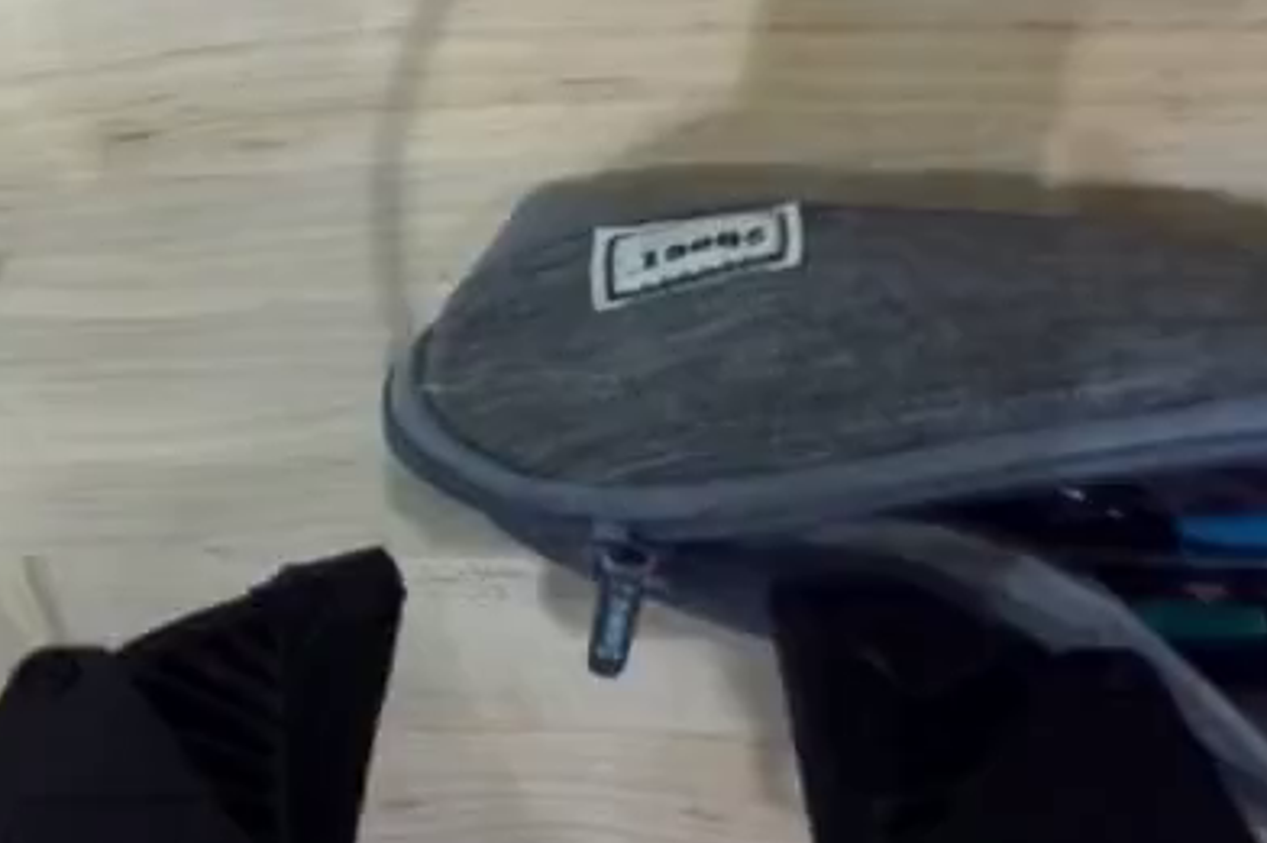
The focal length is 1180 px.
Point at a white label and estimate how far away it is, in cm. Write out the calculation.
Position in the image: (660, 256)
Edge pixels: (592, 270), (801, 243)
Size in the image = sqrt((801 - 592)^2 + (270 - 243)^2) = 211 px
Actual size: about 3.7 cm
Depth = focal length * actual size / size in the image = 1180 * 3.7 / 211 = 20.7 cm
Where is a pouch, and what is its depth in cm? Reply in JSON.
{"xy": [738, 366], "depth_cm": 18.7}
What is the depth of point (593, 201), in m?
0.244
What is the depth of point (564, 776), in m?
0.298
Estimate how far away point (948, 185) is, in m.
0.237
